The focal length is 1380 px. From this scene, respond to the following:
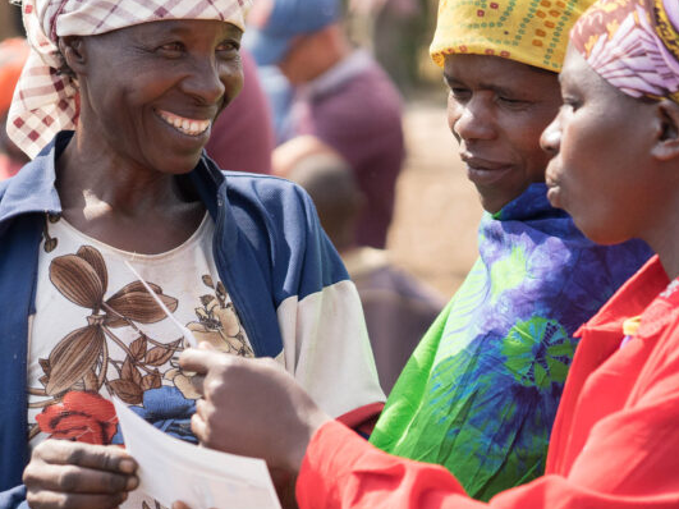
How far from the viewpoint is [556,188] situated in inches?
84.5

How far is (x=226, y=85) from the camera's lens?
2574mm

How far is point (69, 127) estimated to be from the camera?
267 cm

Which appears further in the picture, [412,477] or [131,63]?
[131,63]

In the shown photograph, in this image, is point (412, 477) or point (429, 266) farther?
point (429, 266)

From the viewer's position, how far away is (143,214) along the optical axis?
253 cm

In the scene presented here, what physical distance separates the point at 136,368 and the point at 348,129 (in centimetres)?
376

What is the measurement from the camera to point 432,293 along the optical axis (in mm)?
5093

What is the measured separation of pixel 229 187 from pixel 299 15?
12.9 ft

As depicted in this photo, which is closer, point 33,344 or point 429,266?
point 33,344

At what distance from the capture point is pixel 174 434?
236cm

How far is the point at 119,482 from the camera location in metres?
2.04

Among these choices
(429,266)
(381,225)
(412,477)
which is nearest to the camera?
(412,477)

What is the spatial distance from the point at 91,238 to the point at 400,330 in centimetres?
240

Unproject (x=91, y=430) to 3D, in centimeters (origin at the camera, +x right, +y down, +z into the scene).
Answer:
(-42, 30, 233)

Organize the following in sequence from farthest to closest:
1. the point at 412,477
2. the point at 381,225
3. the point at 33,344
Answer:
the point at 381,225 > the point at 33,344 > the point at 412,477

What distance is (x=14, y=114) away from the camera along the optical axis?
2.66 metres

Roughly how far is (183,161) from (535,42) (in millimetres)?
685

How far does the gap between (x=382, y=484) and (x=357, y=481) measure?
0.04 meters

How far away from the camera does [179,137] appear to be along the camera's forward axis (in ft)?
8.07

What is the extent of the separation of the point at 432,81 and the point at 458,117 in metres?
17.3

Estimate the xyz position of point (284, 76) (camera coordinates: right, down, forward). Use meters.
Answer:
(-0.27, -0.87, 6.71)

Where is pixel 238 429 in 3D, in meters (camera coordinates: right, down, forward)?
(-0.15, 0.26, 2.05)
